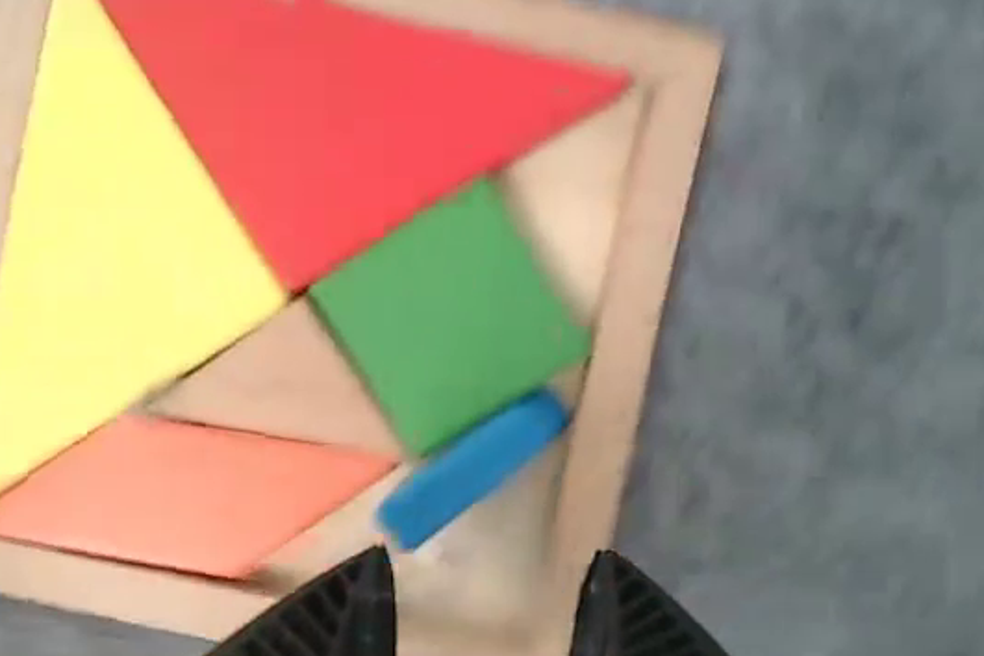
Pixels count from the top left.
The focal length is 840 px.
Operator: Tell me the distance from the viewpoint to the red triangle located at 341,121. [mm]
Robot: 155 mm.
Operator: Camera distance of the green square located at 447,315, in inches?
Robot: 6.1 in.
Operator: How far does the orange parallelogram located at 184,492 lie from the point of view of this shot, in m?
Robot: 0.160 m.
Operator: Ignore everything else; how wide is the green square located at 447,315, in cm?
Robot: 4.0 cm.
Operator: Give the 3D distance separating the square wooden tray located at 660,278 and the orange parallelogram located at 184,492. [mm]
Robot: 97 mm.
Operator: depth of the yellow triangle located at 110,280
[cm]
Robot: 15.8 cm.
